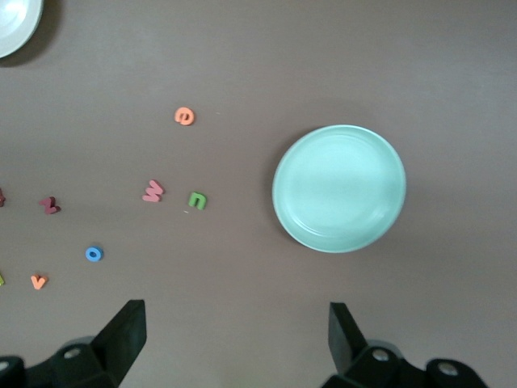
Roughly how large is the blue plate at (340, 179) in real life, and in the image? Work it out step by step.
Actual span ≈ 19.8 cm
Edges: (292, 235), (386, 141)
Span in the image = √((386 - 292)² + (235 - 141)²) = 133 px
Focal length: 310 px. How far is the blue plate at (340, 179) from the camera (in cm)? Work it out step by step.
Depth = focal length · actual span / span in the image = 310 · 19.8 / 133 = 46.2 cm
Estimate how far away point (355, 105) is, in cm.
46.1
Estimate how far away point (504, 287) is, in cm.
54.0
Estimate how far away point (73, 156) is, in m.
0.48
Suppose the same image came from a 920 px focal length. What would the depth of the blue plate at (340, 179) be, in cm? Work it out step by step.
Depth = focal length · actual span / span in the image = 920 · 19.8 / 133 = 137.0 cm
